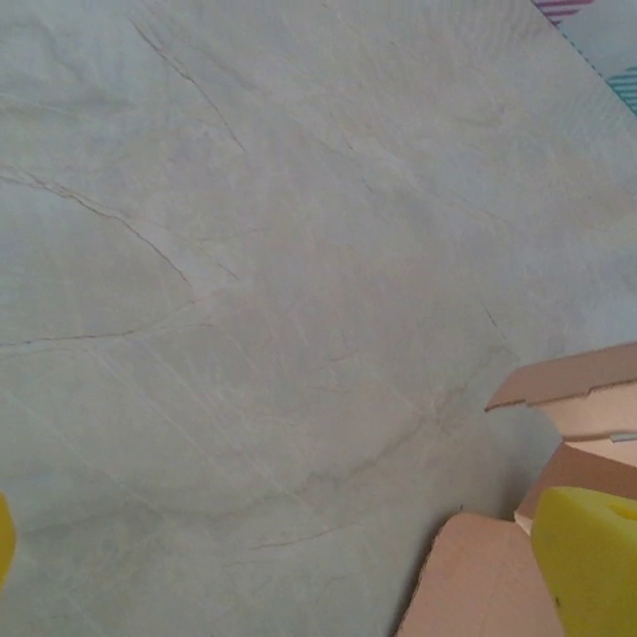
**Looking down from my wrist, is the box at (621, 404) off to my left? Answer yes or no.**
no

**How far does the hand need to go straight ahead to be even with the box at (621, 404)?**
approx. 0.061 m

